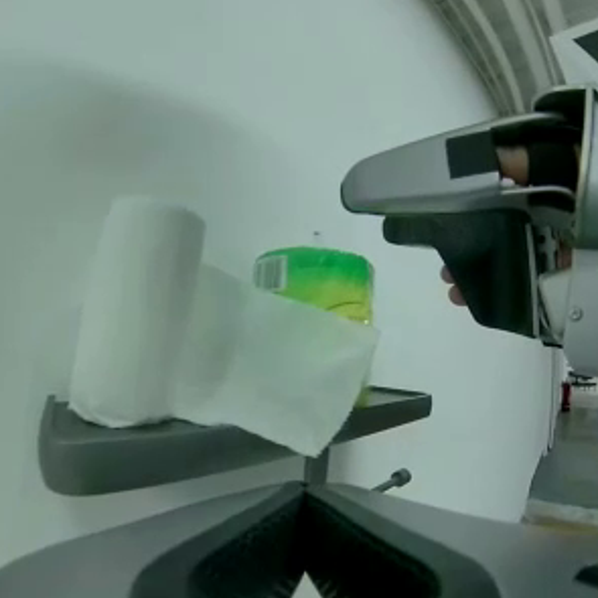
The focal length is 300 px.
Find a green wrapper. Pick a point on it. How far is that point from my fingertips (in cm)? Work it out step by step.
Where the fingertips would meet: pixel (327, 482), depth ~ 11.0 cm
Green wrapper: pixel (313, 276), depth ~ 18.4 cm
Ahead = object depth - fingertip depth = 18.4 - 11.0 = 7.4 cm
Right of the fingertips ~ -0.4 cm
Down from the fingertips ~ -9.4 cm
Straight-line distance = sqrt(ahead**2 + right**2 + down**2) = sqrt(7.4**2 + (-0.4)**2 + (-9.4)**2) = 12.0 cm
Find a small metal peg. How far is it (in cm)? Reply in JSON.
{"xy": [396, 481], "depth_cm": 27.3}
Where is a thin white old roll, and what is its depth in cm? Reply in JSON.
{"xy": [132, 315], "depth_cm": 11.9}
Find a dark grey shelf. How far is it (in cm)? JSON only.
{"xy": [120, 446], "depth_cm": 9.4}
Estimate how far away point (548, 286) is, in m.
0.11
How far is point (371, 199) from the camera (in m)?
0.13
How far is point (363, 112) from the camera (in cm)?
37.1
